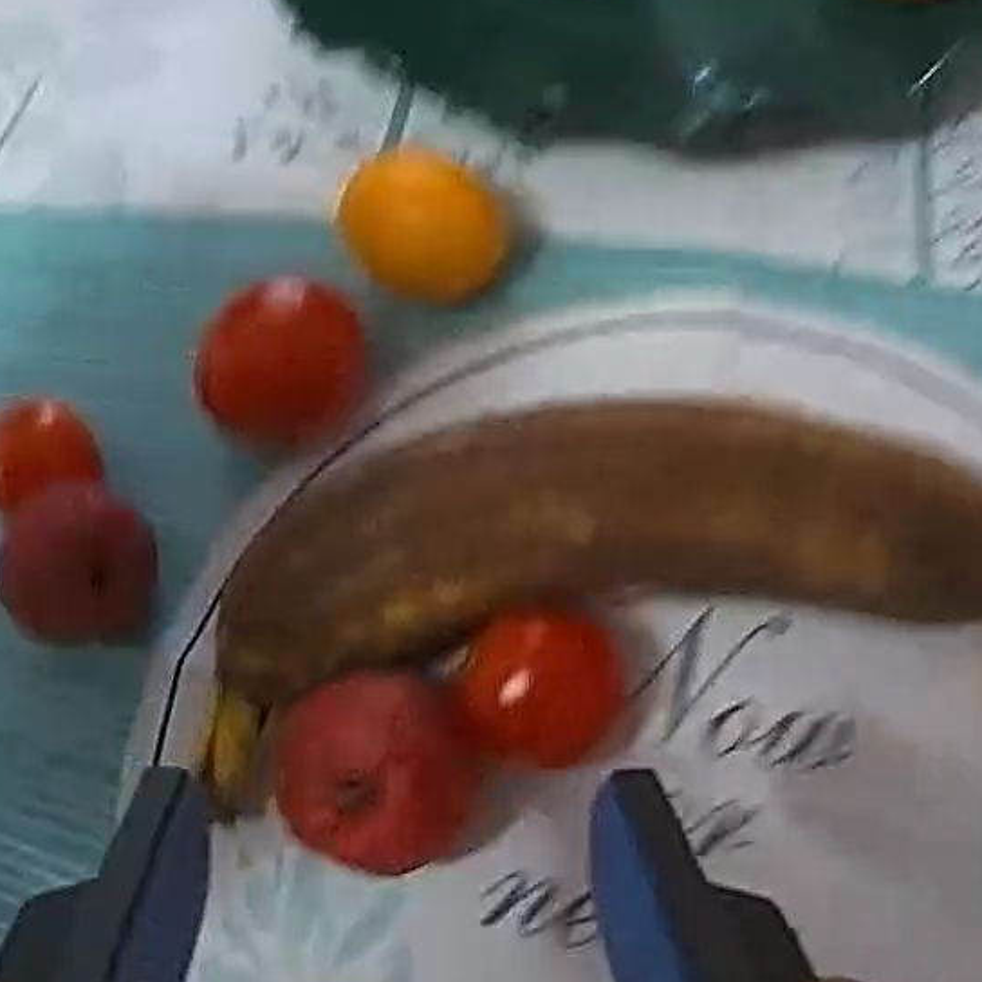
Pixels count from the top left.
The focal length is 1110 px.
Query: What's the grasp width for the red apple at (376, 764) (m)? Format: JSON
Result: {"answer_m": 0.032}
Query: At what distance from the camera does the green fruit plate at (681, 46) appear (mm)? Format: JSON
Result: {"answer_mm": 245}
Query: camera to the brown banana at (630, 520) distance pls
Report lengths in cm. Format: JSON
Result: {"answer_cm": 17.1}
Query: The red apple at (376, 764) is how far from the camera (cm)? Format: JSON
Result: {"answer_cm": 16.7}
